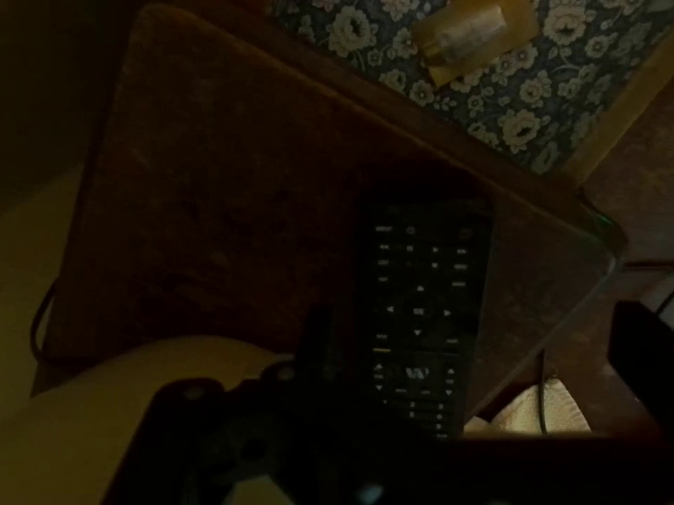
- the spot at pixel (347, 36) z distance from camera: 26.2 cm
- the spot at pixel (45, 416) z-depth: 20.6 cm
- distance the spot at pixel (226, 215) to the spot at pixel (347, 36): 11.1 cm
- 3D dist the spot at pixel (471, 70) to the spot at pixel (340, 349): 16.0 cm
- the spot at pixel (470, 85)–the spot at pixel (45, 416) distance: 24.3 cm
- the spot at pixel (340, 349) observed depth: 27.1 cm
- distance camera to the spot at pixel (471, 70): 26.2 cm
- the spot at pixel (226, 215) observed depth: 24.0 cm
